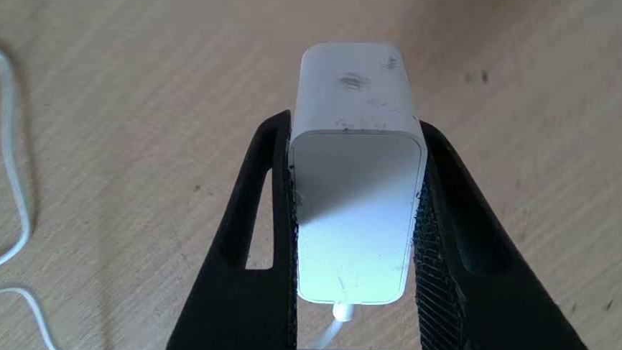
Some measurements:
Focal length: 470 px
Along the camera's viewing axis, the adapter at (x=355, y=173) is 10.2 centimetres out.
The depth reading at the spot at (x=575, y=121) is 18.6 centimetres.
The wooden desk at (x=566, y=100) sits 18.5 centimetres from the camera.
